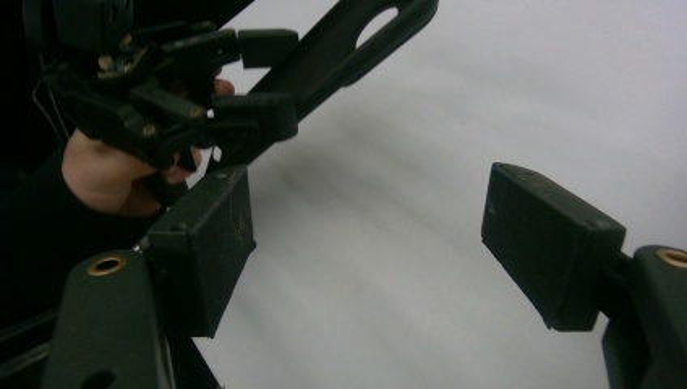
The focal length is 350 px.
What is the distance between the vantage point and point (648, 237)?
183 mm

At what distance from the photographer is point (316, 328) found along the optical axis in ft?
0.72

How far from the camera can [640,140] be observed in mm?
213

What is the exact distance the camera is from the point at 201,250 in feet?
0.24

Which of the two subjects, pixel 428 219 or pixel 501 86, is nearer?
pixel 428 219

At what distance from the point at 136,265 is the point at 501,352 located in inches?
6.97

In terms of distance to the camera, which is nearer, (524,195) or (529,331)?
(524,195)

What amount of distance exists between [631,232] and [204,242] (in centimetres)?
21.7

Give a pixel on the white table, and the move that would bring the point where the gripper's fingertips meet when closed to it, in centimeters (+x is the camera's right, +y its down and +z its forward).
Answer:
[389,324], offset (1.9, 6.8, 9.4)

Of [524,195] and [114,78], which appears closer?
[524,195]

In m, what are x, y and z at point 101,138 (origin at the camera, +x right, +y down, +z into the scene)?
(-0.124, -0.029, 0.179)

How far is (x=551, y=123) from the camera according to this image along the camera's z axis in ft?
0.79

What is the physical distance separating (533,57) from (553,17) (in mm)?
52

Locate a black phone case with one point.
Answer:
[357, 36]

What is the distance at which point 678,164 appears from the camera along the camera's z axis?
19.8 cm

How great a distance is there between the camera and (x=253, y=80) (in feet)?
1.32

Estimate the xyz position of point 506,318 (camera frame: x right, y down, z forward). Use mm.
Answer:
(88, 66, 186)

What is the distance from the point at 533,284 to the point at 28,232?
0.31m

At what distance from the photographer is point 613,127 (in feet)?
0.73
